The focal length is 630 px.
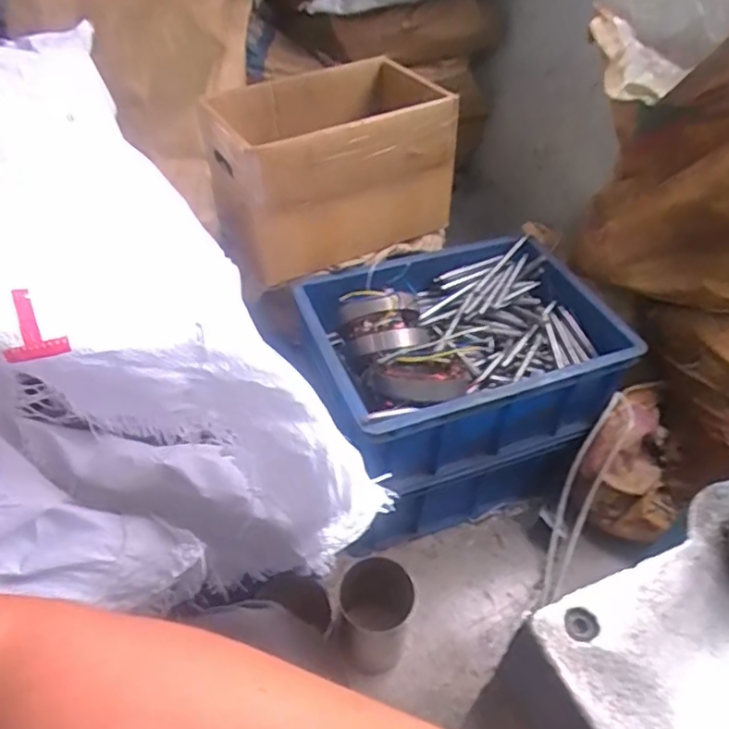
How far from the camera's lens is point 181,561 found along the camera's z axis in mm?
524

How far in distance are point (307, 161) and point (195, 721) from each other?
686 millimetres

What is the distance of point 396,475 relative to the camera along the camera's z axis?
0.809m

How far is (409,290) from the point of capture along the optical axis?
2.713 feet

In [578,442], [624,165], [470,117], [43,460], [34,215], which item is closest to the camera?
[43,460]

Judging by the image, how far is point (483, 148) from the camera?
1.554m

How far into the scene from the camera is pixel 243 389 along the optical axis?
471 millimetres

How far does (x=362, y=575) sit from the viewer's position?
0.753m

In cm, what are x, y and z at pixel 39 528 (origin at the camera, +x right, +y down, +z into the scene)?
(-28.2, 14.2, 54.8)

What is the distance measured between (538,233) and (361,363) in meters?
0.558

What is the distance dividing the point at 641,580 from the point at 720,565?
0.203 ft

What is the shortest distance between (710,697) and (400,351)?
0.504 m

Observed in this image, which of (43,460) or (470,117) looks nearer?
(43,460)

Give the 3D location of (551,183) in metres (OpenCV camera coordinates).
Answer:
(0.439, -0.424, 1.480)

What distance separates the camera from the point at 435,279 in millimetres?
978

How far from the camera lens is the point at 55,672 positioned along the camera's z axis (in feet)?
0.805

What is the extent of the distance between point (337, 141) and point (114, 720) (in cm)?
71.5

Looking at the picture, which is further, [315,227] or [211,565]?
[315,227]

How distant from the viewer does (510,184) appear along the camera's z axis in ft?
5.013

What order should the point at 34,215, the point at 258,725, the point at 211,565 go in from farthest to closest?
the point at 34,215 → the point at 211,565 → the point at 258,725

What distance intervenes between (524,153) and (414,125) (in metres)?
0.728

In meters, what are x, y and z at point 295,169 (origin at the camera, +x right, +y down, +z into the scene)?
(-0.087, -0.246, 0.798)

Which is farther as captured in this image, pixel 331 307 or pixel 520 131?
pixel 520 131
